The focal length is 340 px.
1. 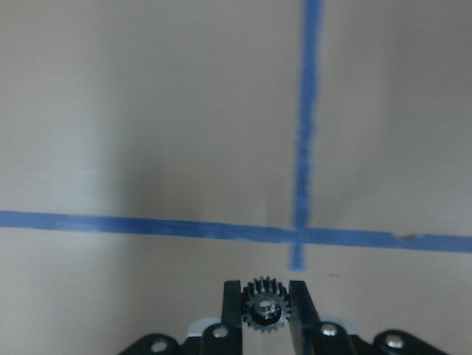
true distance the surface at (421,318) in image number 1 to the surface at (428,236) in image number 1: 5.5 cm.
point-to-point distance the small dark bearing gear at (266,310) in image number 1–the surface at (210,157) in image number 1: 9.4 cm.
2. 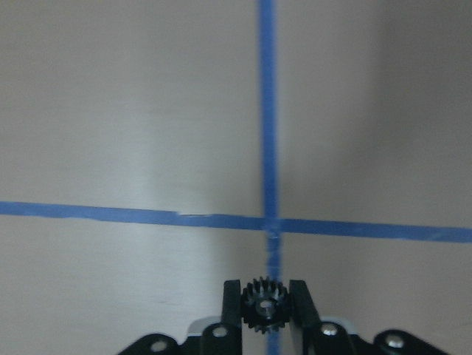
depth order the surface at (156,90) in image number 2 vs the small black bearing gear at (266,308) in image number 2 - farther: The surface at (156,90) in image number 2.
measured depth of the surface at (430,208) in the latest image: 21.6 cm.
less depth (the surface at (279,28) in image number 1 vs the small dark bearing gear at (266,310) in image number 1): The small dark bearing gear at (266,310) in image number 1.
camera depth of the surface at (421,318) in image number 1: 21.3 cm.
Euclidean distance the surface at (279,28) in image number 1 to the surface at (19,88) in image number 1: 14.7 cm.
